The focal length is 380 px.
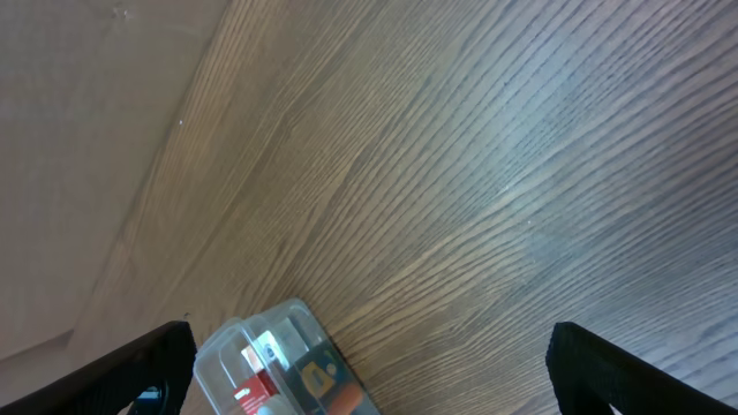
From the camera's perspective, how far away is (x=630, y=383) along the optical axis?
65 millimetres

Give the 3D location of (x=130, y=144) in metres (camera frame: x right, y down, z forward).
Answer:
(-0.340, -0.089, 0.538)

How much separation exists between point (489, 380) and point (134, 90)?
53.1cm

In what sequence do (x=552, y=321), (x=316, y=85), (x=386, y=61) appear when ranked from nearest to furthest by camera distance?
(x=552, y=321), (x=386, y=61), (x=316, y=85)

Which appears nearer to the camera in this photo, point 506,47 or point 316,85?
point 506,47

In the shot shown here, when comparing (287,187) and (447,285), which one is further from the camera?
(287,187)

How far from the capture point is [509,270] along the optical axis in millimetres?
333

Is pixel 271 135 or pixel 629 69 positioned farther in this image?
pixel 271 135

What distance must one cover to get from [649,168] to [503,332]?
0.182 m

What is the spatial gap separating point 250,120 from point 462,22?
0.273 m

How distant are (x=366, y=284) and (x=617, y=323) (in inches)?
9.23

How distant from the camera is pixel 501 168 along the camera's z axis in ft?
1.054

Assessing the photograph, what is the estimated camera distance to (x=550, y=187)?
304 mm

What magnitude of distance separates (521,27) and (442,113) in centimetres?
9.1

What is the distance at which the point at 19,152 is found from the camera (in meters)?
0.443

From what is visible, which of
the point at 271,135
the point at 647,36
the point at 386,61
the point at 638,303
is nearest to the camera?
the point at 647,36

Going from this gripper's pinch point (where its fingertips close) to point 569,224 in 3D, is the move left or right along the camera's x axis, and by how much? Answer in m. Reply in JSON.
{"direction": "right", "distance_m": 0.165}

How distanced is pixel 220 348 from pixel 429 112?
0.387m

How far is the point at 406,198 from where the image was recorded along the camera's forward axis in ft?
1.223

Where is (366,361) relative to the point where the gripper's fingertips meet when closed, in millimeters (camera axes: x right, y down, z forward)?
(1, 147, 342)

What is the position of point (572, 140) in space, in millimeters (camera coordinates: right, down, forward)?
(161, -51, 290)

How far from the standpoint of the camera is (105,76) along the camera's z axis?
43.2cm

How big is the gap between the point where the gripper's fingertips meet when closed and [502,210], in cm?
26.3

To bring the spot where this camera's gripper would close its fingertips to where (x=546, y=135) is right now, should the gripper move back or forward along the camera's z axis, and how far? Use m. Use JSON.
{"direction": "forward", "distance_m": 0.204}

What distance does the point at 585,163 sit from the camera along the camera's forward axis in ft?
0.945

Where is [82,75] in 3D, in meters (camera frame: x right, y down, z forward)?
(-0.318, -0.147, 0.416)

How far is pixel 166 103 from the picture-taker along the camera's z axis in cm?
51.7
